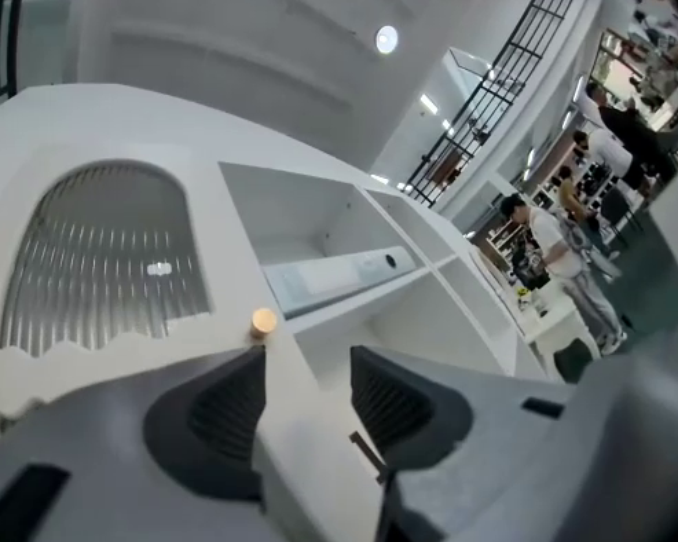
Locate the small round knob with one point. (264, 322)
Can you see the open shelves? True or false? true
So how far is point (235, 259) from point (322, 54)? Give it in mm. About 5130 mm apart.
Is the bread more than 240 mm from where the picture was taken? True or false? I can't find the bread in this picture.
